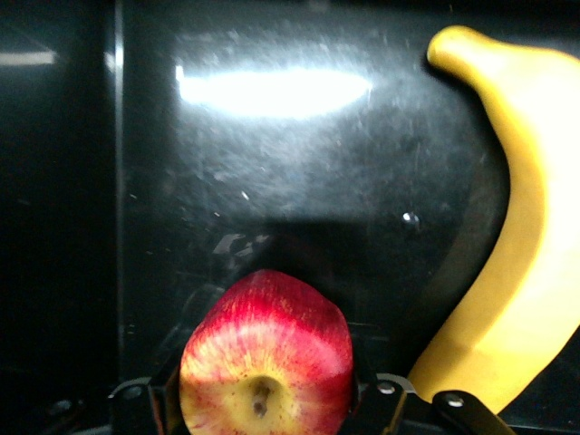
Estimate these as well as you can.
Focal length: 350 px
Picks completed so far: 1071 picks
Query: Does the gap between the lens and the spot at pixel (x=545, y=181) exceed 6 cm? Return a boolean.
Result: True
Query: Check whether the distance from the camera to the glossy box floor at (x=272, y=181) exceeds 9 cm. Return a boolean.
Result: True
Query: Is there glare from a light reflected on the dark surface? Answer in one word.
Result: Yes
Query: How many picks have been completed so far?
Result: 1071 picks
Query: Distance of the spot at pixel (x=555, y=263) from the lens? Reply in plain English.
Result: About 13.9 cm from the camera.
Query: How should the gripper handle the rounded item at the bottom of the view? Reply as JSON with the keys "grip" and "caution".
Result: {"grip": "close the jaws evenly around its sides", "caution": "use gentle force so it does not bruise or roll away"}
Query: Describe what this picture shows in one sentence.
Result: A red and yellow apple sits by the gripper at the bottom, with a yellow banana to its right, on a shiny black surface.
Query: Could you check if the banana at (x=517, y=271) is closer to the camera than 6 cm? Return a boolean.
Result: False
